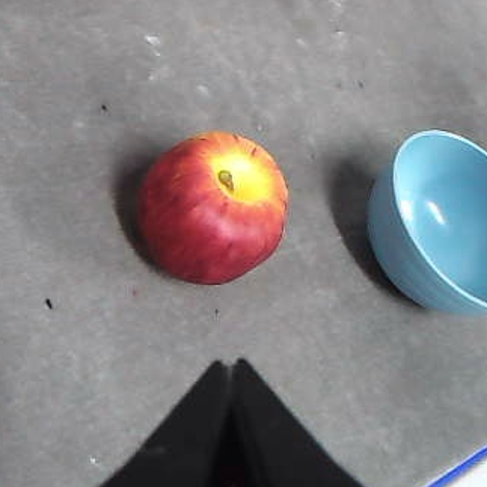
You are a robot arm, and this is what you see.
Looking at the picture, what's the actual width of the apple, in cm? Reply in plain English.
7.5 centimeters, roughly.

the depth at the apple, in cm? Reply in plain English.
Depth: 31.6 centimeters.

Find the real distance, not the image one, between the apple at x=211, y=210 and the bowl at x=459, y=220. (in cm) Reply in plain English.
About 22.8 centimeters, straight-line.

